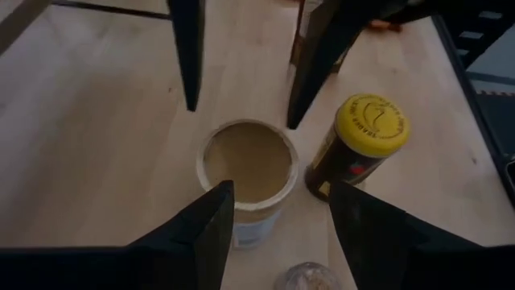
How far must the arm move sideways so the gripper is aligned with the lid at (247,163) (m)? Tell me briefly.
Around 0.018 metres to the left.
Going 0.12 metres along the direction the fingers point: short of the lid at (247,163) still? Yes or no?
no
